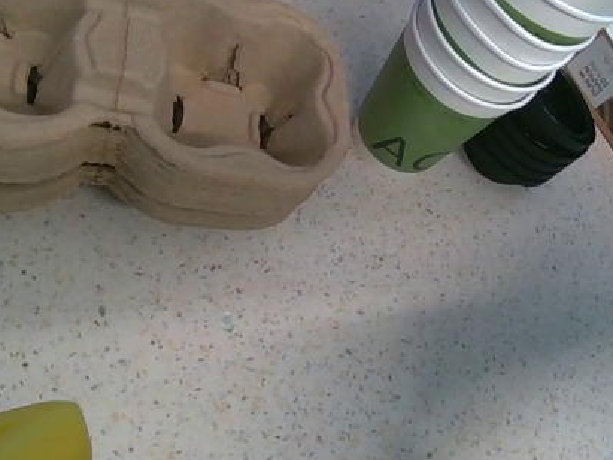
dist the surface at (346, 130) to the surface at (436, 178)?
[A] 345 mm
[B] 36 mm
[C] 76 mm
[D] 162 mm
[D]

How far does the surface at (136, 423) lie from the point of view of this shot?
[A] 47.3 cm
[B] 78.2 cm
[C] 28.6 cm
[C]

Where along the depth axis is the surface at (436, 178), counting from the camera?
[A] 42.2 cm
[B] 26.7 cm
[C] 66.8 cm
[A]

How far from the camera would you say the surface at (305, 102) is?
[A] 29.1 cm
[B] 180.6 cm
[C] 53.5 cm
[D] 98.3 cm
[A]

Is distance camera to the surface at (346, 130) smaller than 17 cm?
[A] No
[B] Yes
[A]

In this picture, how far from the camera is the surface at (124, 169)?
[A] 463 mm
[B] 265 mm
[B]

